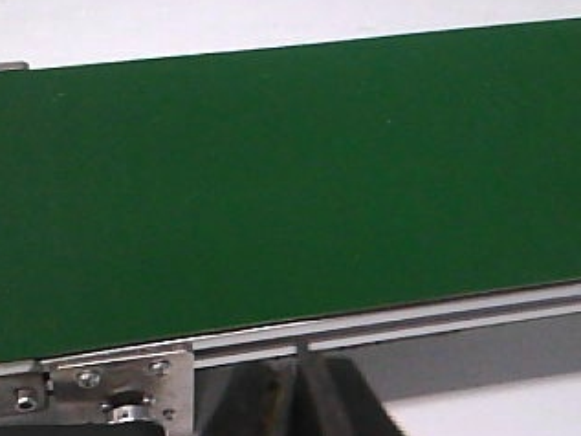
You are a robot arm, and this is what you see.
Prompt: What's the distance to the surface at (297, 196) from the camera position? Tell me briefly.
Response: Roughly 360mm from the viewpoint.

Prompt: If I'm looking through this camera, how far away is the surface at (433, 11)? Tell me briefly.
Response: Somewhere near 556mm.

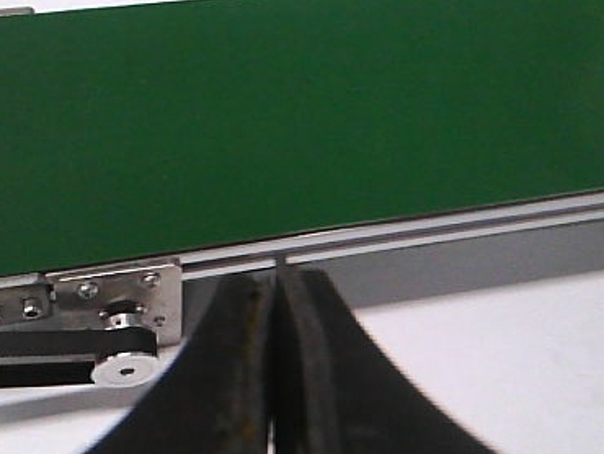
Prompt: What's the distance to the surface at (578, 304) from the camera position? Tell me briefly.
Response: Roughly 404mm from the viewpoint.

Prompt: If I'm looking through this camera, how far away is the surface at (229, 226)? Tell me briefly.
Response: Somewhere near 326mm.

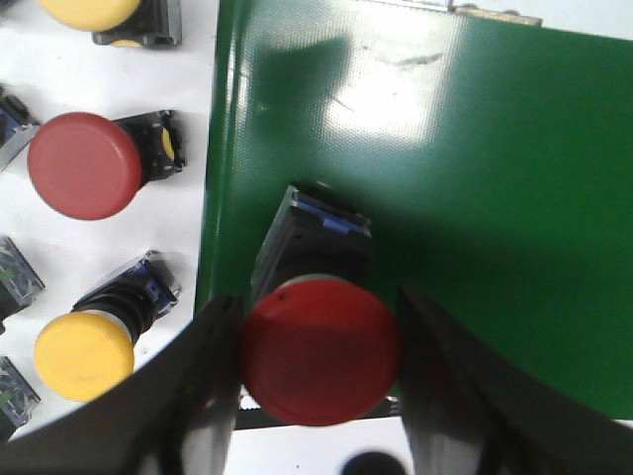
Prompt: What's the distance to the surface at (107, 70) from the camera position? Tell me briefly.
Response: Roughly 234mm from the viewpoint.

Prompt: If I'm looking through this camera, how far away is the surface at (431, 49)? Tell me briefly.
Response: Somewhere near 170mm.

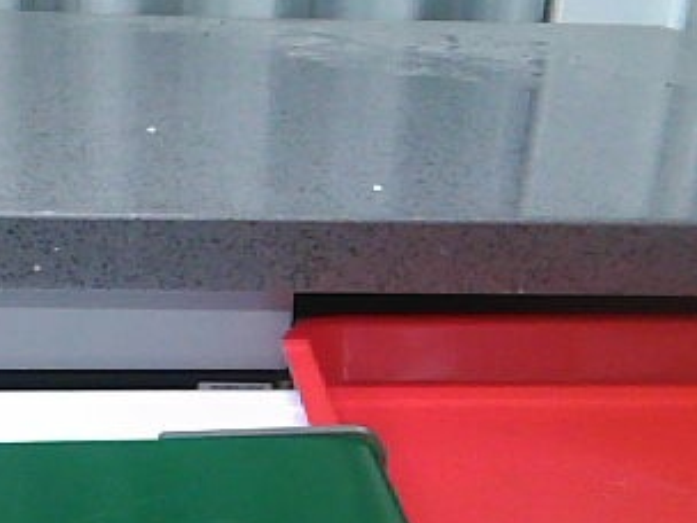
Prompt: What's the distance to the surface at (278, 230) from the camera position? Tell me briefly.
Response: Roughly 534mm from the viewpoint.

Prompt: If I'm looking through this camera, how far away is the surface at (679, 496)? Tell me briefly.
Response: Somewhere near 508mm.

